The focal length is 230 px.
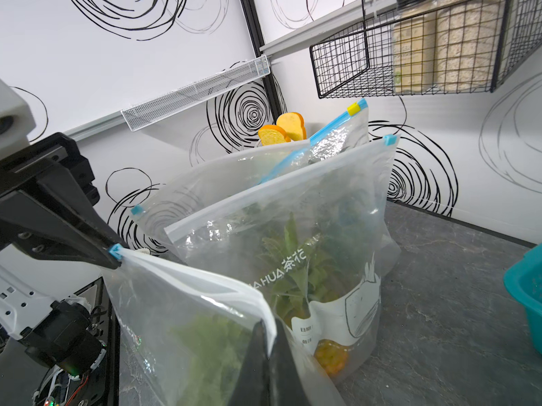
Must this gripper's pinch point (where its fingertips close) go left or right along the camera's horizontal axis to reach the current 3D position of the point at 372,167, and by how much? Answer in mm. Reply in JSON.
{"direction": "right", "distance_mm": 110}

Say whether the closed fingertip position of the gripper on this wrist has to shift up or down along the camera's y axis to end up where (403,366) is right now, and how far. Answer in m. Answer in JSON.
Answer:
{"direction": "down", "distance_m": 0.164}

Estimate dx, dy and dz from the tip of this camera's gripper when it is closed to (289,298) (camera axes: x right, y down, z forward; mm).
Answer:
(19, 40, 136)

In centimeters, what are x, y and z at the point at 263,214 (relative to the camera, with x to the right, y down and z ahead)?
(-0.7, 1.0, 21.5)

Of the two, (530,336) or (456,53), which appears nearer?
(456,53)

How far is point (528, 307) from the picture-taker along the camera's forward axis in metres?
0.24

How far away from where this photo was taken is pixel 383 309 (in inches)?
15.32

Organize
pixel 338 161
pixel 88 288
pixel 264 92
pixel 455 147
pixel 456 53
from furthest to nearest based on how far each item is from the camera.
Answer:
pixel 264 92 → pixel 88 288 → pixel 455 147 → pixel 456 53 → pixel 338 161

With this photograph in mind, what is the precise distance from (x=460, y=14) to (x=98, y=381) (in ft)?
2.42

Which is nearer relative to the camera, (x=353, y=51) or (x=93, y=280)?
(x=353, y=51)

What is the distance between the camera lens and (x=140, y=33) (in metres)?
0.61

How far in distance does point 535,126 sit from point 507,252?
0.20 m

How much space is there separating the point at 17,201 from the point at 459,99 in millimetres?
606

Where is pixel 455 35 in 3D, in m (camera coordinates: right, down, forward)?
(0.197, -0.168, 0.244)

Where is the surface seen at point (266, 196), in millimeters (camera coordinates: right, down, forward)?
(-5, -6, 212)

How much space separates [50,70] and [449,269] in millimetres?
956

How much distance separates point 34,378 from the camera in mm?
485

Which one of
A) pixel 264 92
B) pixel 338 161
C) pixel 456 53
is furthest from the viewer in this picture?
pixel 264 92

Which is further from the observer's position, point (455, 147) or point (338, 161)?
point (455, 147)

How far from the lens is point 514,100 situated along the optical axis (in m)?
0.36

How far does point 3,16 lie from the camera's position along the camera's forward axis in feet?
1.58

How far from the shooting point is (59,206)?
167mm

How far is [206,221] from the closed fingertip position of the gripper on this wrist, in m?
0.12

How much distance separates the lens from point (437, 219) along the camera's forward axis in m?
0.51

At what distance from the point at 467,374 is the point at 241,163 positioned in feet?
1.28

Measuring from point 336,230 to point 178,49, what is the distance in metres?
0.71

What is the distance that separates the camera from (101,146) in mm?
633
